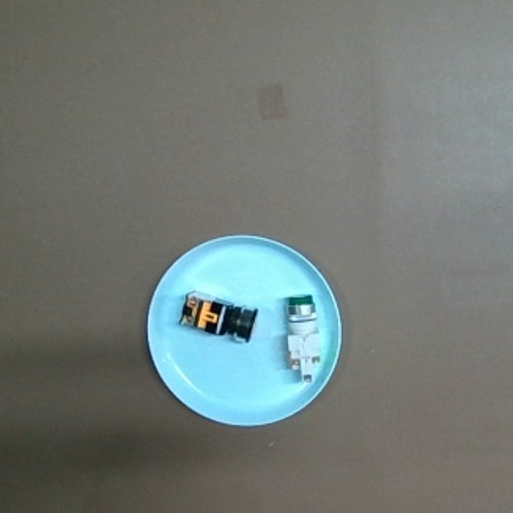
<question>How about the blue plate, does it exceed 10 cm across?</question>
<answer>yes</answer>
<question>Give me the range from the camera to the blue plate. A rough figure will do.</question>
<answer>about 61 cm</answer>
